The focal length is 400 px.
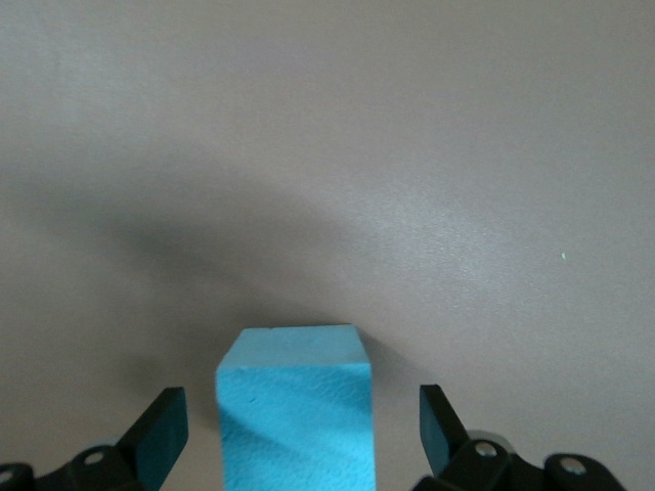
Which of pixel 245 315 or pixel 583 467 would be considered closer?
pixel 583 467

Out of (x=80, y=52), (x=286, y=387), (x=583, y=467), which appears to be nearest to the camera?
(x=583, y=467)

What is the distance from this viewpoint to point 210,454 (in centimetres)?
20.7

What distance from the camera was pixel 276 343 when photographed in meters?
0.18

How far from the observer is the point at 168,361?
20.4 centimetres

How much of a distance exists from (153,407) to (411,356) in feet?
0.42

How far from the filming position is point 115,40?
196mm

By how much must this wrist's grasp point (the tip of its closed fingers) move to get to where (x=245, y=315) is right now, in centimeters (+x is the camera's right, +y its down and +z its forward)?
(-3.3, -2.5, 4.0)

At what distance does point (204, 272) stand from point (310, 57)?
0.12 meters

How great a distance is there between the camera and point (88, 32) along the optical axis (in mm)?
196

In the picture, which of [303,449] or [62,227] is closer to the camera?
[303,449]

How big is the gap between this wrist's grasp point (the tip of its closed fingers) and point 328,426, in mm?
22

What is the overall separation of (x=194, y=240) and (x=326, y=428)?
0.369 feet

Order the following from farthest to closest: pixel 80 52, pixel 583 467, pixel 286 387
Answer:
pixel 80 52, pixel 286 387, pixel 583 467

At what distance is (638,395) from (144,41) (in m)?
0.32

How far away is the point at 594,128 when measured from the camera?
203 millimetres

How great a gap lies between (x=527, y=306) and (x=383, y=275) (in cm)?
7.8

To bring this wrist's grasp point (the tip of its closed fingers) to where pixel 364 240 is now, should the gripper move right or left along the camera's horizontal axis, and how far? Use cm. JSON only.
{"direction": "right", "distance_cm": 2.9}

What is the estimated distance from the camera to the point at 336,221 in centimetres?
20.2

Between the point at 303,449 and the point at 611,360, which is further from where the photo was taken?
the point at 611,360

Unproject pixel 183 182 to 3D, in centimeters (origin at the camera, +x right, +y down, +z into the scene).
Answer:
(-7.4, -3.3, 20.0)

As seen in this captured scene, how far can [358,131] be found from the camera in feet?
0.66

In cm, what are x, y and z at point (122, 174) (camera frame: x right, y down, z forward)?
(-10.5, -3.7, 19.9)

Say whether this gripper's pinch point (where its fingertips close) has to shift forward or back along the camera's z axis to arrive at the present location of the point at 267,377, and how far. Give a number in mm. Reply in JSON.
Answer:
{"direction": "back", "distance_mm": 19}

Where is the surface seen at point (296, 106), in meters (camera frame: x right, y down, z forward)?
(-0.017, -0.071, 0.199)

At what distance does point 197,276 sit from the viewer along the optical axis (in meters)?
0.20

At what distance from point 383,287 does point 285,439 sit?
0.09 meters
